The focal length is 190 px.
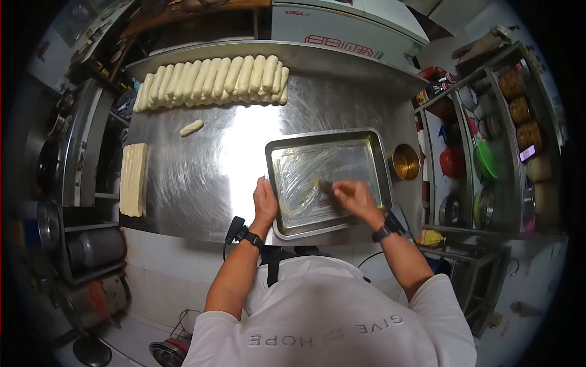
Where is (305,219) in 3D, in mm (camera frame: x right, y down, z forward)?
(55, 95, 558)

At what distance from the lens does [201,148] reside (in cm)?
55.4

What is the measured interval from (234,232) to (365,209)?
12.23 inches

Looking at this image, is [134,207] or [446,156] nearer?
[134,207]

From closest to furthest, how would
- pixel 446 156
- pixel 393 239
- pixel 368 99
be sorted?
pixel 393 239 → pixel 368 99 → pixel 446 156

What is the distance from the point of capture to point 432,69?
51.07 inches

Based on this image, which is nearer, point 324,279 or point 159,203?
point 324,279

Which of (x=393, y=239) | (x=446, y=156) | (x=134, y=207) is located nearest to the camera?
(x=393, y=239)

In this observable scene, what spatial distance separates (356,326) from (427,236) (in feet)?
4.816

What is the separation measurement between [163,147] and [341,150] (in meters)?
0.613

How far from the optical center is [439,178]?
1.296 meters

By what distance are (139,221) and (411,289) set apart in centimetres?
179.5

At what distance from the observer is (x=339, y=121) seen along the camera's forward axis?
23.58 inches

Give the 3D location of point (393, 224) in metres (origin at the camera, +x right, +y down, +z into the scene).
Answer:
(0.236, 0.080, 0.364)

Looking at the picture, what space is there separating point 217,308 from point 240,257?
0.425ft

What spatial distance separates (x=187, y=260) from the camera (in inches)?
45.67

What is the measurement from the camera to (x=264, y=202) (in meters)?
0.475

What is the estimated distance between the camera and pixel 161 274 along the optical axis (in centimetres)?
115.1

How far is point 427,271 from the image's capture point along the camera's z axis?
28.1 cm

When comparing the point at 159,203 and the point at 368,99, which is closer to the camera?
the point at 159,203

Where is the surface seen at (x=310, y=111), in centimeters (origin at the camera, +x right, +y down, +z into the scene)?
(7.8, -25.7, 59.2)

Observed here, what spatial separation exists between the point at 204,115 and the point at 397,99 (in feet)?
2.425

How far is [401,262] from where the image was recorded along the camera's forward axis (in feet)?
1.055
